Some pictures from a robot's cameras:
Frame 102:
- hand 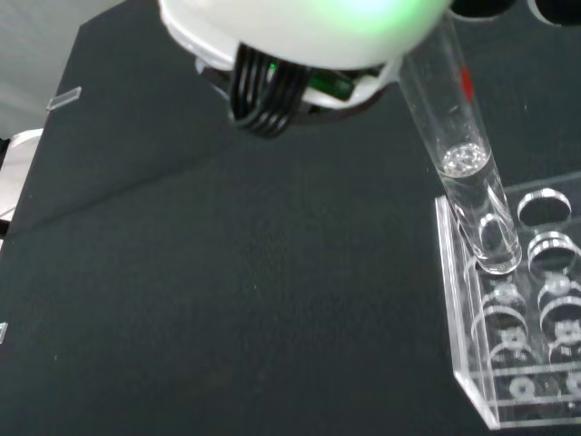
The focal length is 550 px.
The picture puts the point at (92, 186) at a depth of 51 cm.
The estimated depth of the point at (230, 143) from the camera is 46 cm.
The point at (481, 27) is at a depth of 40 cm.
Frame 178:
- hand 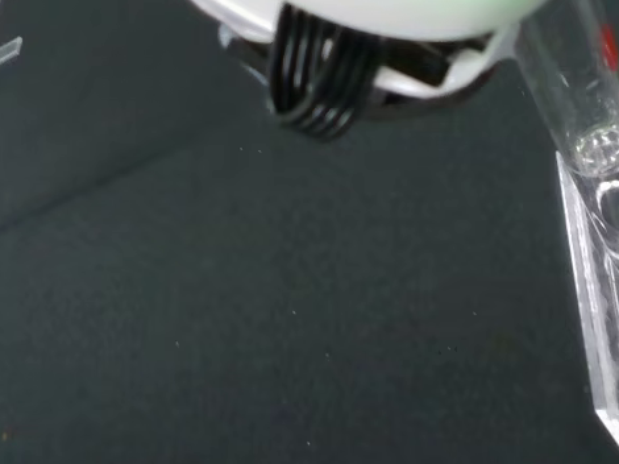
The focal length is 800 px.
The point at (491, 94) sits 36 cm from the camera.
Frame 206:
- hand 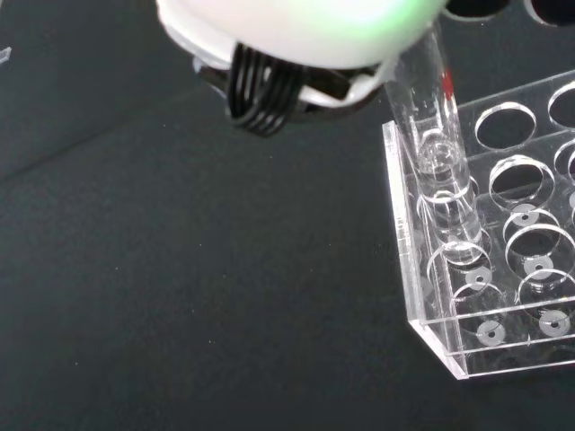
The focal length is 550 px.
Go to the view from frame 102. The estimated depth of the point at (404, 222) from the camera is 34 cm.
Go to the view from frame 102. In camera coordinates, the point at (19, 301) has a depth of 47 cm.
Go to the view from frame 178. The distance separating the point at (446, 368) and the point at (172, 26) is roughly 32 cm.
